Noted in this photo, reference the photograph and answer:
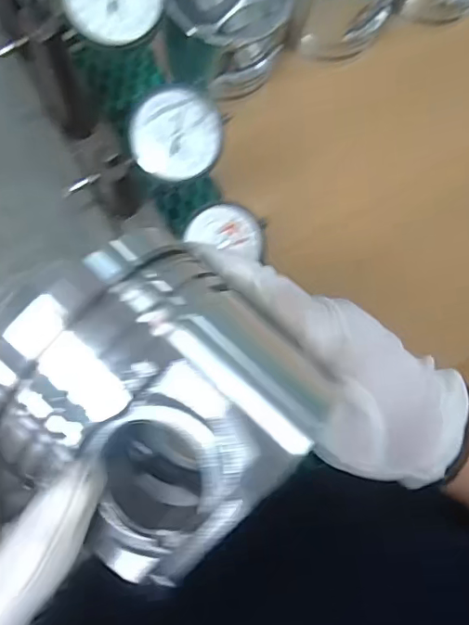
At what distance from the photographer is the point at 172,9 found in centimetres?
46.4

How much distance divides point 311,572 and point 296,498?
1.66 inches

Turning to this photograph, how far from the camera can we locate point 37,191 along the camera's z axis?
36.9 cm

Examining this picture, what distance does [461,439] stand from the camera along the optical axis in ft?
0.76

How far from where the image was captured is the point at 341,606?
0.965 ft

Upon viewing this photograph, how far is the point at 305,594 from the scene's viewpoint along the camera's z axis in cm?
29.8

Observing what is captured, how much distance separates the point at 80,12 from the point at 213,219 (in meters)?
0.13

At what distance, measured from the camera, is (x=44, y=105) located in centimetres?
36.9

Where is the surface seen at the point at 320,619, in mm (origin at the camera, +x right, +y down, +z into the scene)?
(49, 175, 293)

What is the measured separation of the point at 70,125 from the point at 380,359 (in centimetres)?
27.2

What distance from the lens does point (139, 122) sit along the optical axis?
30.6 centimetres

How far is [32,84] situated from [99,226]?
0.353 feet

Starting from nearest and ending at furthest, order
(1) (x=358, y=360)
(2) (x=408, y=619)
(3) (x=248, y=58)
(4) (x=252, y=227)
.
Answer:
(1) (x=358, y=360)
(2) (x=408, y=619)
(4) (x=252, y=227)
(3) (x=248, y=58)

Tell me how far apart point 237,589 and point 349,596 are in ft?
0.21

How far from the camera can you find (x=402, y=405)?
222mm

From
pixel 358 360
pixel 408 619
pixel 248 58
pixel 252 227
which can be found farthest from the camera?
pixel 248 58

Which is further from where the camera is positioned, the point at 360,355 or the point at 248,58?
the point at 248,58

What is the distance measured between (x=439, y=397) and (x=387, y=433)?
3.4 centimetres

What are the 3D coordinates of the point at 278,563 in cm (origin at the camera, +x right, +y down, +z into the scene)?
(2.6, 14.8, 30.5)

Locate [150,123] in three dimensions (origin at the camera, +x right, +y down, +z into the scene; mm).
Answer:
(-48, -107, 307)

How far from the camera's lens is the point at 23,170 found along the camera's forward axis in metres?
0.37

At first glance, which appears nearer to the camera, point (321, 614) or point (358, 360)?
point (358, 360)

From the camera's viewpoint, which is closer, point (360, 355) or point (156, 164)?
point (360, 355)
